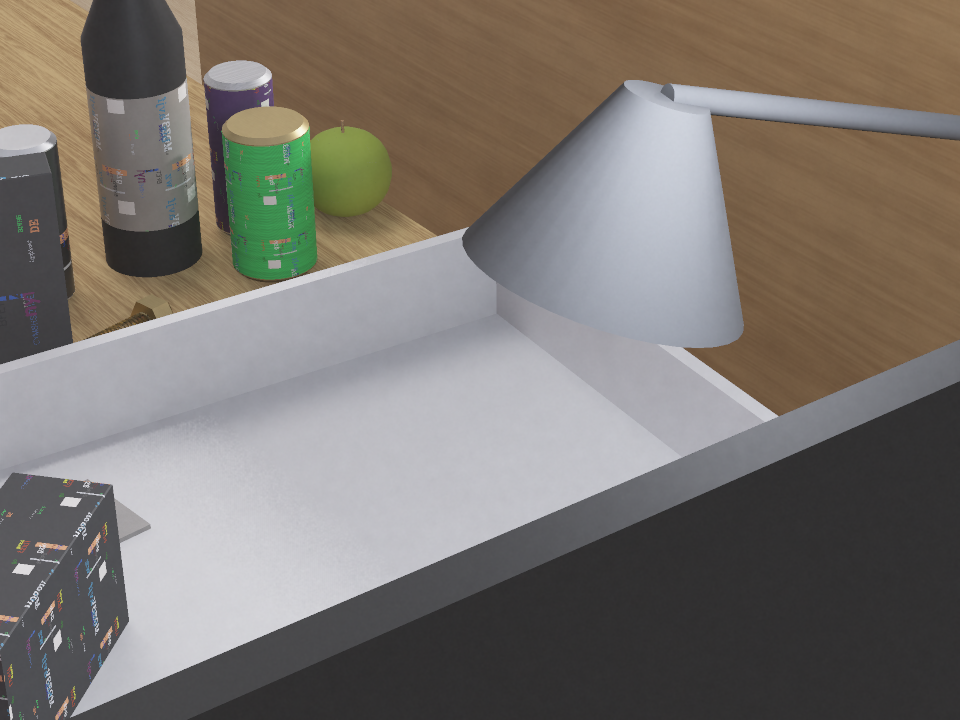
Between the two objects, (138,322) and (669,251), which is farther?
(138,322)

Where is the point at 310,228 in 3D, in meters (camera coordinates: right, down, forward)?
(-0.130, -0.101, 1.725)

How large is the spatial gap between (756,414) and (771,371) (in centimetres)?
65.8

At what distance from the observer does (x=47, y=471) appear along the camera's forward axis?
4.924 feet

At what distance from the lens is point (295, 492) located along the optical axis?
147.3 cm

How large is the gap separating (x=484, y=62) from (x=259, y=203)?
65.8cm

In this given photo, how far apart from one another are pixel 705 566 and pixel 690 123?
0.999 ft

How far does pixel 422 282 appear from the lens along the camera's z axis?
162.6 cm

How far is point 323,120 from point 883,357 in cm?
92.2

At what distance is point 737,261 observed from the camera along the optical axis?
205.2 cm

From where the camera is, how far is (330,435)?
60.36 inches

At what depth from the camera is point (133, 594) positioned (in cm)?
137.9

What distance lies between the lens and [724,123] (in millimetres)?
2004

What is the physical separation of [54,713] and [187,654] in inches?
3.96

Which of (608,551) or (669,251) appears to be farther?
(669,251)

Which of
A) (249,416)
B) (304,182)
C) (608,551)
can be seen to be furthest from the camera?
(304,182)

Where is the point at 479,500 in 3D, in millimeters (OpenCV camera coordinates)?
(0, 91, 1461)

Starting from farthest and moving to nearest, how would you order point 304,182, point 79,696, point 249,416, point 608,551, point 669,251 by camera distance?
1. point 304,182
2. point 249,416
3. point 79,696
4. point 669,251
5. point 608,551

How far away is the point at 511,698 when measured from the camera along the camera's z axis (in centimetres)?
69.2

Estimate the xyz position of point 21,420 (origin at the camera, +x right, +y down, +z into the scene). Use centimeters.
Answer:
(-30.6, 4.0, 149.5)

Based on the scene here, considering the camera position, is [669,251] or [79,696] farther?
[79,696]

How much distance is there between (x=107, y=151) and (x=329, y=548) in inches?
17.09

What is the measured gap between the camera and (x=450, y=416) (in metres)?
1.551
